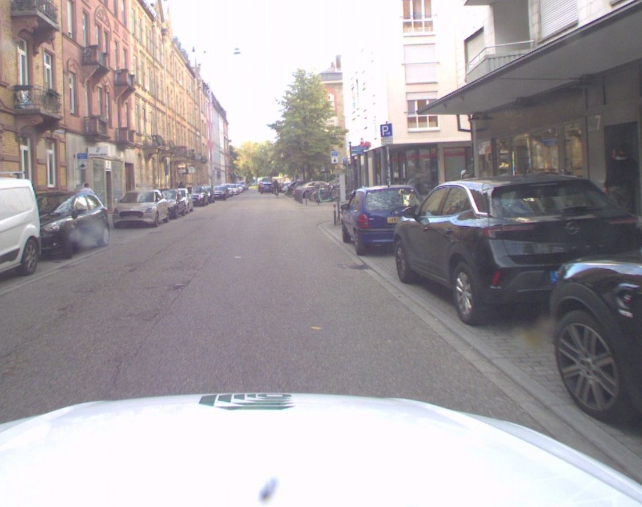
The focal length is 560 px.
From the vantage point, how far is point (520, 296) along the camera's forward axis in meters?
5.81

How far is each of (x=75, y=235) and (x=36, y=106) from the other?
11.3 metres

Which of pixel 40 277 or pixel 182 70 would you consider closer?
pixel 40 277

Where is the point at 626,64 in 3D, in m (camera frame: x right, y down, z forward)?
(5.92, -3.75, 11.79)

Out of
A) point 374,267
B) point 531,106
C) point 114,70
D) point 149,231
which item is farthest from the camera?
point 114,70

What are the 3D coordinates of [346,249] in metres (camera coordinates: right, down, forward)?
(0.49, -0.15, 13.30)

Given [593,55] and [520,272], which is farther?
[593,55]

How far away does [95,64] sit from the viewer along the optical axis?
26065mm

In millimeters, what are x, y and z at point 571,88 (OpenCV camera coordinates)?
(5481, -3707, 13220)

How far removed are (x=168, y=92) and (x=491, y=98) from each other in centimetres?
4210

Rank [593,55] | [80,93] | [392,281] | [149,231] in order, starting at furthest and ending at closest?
[80,93] > [149,231] > [593,55] > [392,281]

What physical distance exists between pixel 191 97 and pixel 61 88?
45.5 meters

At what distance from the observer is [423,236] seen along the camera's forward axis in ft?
25.0

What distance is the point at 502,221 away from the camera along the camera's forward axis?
587 cm

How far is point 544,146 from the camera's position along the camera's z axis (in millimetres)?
20235

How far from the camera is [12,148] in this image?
18.6m

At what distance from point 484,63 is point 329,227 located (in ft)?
22.2

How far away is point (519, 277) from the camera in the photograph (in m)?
5.82

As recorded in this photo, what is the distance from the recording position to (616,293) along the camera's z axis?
359 cm

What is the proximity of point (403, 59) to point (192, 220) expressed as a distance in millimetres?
16231

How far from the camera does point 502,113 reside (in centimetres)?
1777

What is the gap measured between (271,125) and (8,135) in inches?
1531
